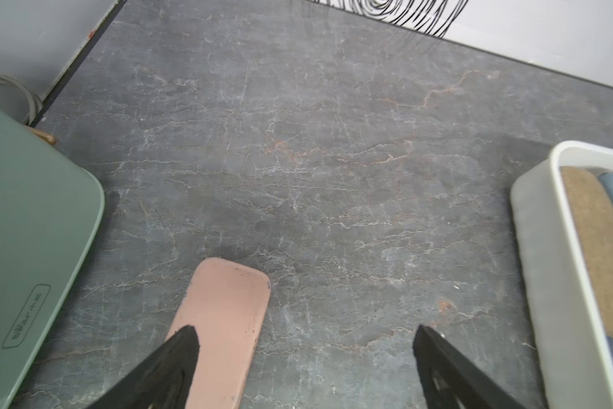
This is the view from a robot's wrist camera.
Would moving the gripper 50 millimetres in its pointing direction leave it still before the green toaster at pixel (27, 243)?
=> Yes
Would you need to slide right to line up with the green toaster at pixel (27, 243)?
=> No
